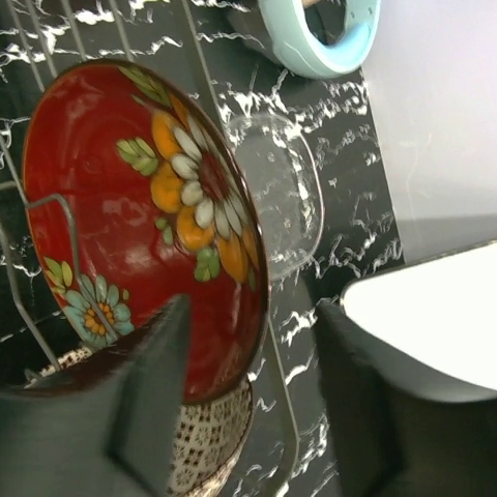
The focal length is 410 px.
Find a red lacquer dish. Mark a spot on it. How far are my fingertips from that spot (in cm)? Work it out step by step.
Where the fingertips would meet: at (250, 305), depth ≈ 14.9 cm
Red lacquer dish: at (146, 175), depth ≈ 17.6 cm
Ahead = object depth − fingertip depth = 17.6 − 14.9 = 2.7 cm
Right of the fingertips ≈ -4.6 cm
Down from the fingertips ≈ -5.3 cm
Straight-line distance = √(ahead² + right² + down²) = √(2.7² + (-4.6)² + (-5.3)²) = 7.5 cm
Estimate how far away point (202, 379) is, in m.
0.173
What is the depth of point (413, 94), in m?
0.503
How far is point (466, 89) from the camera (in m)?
0.464
